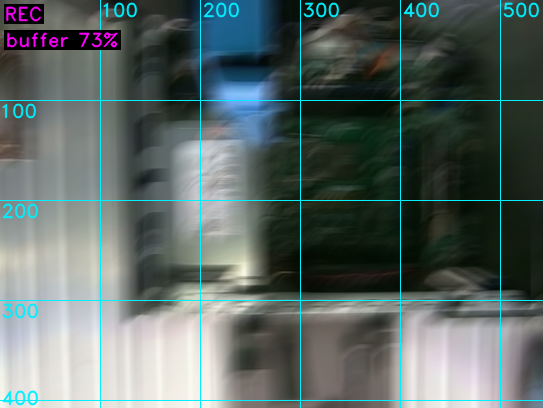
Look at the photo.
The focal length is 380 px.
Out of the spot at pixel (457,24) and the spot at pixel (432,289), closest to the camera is the spot at pixel (432,289).
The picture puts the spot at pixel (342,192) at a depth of 452 mm.
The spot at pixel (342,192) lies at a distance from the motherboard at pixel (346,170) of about 27 mm.
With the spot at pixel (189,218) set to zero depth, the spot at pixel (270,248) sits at 144 mm.
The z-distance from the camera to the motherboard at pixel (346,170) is 451 mm.
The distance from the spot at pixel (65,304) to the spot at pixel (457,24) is 554 mm.
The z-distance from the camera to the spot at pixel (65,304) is 481 mm.
